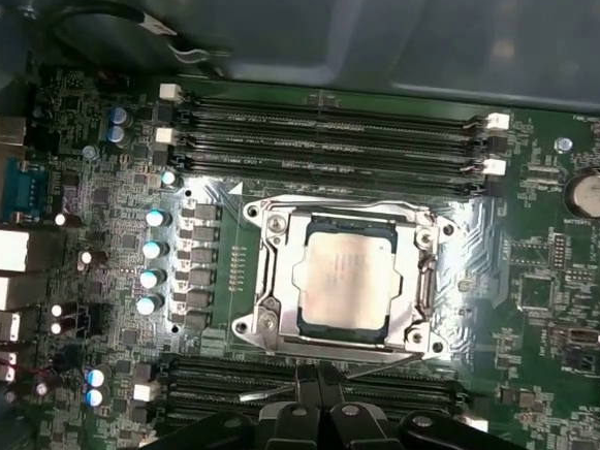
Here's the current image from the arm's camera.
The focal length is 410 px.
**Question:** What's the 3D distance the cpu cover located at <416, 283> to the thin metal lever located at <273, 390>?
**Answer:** 8.2 cm

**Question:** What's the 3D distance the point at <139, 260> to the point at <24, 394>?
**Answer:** 8.4 cm

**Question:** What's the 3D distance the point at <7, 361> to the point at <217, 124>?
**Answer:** 14.3 cm

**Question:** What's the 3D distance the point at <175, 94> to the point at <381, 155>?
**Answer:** 9.9 cm

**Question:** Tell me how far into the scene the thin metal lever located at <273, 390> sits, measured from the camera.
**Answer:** 18.7 cm

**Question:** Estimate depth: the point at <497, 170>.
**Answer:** 18.0 cm

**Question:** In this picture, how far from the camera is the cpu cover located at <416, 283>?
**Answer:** 19.0 cm

